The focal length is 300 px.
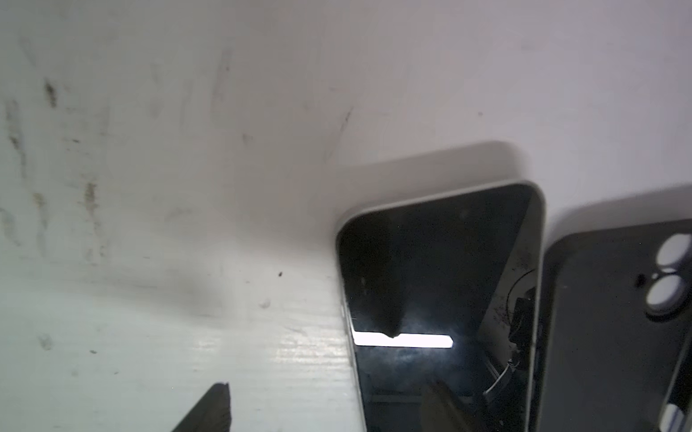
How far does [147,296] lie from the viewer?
0.099 metres

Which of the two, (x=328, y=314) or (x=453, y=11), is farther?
(x=328, y=314)

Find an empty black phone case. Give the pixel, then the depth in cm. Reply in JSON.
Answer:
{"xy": [616, 359], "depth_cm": 13.5}

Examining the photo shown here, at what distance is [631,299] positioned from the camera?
0.417 feet

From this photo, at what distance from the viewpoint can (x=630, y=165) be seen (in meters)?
0.114

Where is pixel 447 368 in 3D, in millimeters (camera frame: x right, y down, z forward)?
(40, 56, 118)

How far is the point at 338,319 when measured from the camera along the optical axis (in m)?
0.114

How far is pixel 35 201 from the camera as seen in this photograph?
0.284 feet

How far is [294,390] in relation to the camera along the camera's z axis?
4.68 inches

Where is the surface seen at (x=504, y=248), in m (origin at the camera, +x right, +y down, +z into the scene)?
(0.054, 0.011, 0.105)

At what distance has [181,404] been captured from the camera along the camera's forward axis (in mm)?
112

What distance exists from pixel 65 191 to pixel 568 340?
189 mm

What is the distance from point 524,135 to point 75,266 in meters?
0.154

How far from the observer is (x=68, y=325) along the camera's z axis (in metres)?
0.097

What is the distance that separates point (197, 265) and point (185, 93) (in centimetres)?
5.1

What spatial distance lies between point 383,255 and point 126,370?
0.102 m

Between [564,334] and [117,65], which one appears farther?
[564,334]

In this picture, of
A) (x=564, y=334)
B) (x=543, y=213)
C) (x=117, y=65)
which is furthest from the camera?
(x=564, y=334)
